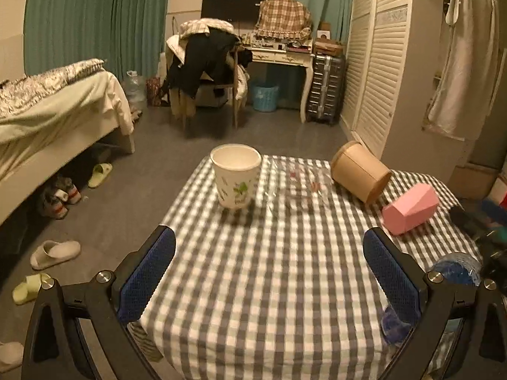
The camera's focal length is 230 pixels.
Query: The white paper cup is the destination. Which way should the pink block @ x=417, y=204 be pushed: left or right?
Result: Left
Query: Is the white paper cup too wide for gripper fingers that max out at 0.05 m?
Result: Yes
